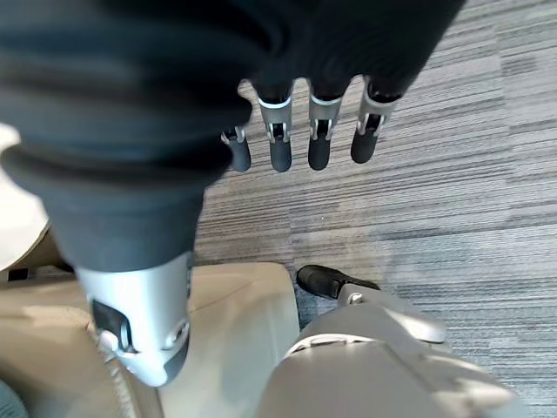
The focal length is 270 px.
Prompt: What depth does the camera see the surface at (493, 48) at, in millimeters? No need to be exact. Format: JSON
Response: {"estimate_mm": 507}

Prompt: Please tell me whether the surface at (419, 235) or the surface at (438, 394) is farther from the camera. Format: JSON
Response: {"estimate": "surface at (419, 235)"}

Prompt: Estimate the distance from the camera to the surface at (256, 117). Use millimeters. No need to be exact. Format: JSON
Response: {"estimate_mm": 627}

Prompt: Identify the one closer to the camera: the surface at (446, 279) or the surface at (164, 244). Format: JSON
Response: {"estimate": "surface at (164, 244)"}

Prompt: At what distance from the camera does the surface at (392, 394) appear, in millimeters? No need to be exact. Format: JSON
Response: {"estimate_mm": 126}

Prompt: Find the real distance, not the image one, between the surface at (438, 394) and the surface at (164, 244). Use millimeters. No need to be exact. Format: JSON
Response: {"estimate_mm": 132}

